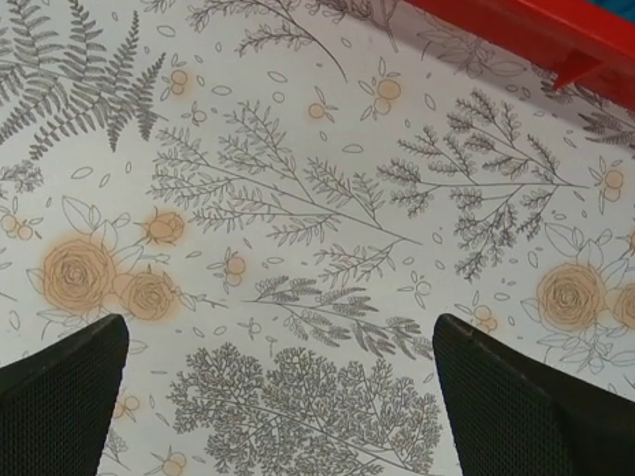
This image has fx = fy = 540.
how about the point at 463,412, is it farther than 0.07 m from the camera
=> yes
Depth reading at the point at 97,331?
=> 0.124 m
i need the depth for the point at 103,189
=> 0.294 m
